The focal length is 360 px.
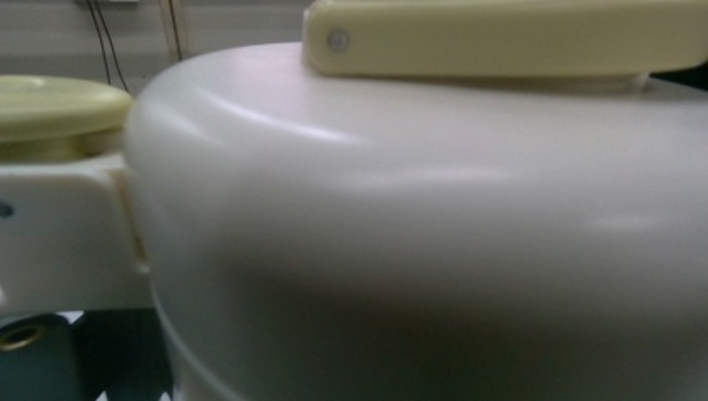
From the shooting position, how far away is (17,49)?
103.1 centimetres

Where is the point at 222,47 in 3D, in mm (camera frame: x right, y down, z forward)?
(-496, -578, 1362)

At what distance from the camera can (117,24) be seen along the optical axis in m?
1.15

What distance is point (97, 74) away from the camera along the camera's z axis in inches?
46.18

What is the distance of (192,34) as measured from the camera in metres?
1.29

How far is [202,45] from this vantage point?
1330mm

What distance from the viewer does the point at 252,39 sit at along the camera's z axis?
1392 millimetres

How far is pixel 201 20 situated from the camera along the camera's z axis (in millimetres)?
1283

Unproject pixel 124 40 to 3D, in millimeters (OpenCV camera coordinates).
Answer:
(-756, -526, 1181)

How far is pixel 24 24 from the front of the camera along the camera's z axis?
101.3 cm

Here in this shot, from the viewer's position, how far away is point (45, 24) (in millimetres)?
1038
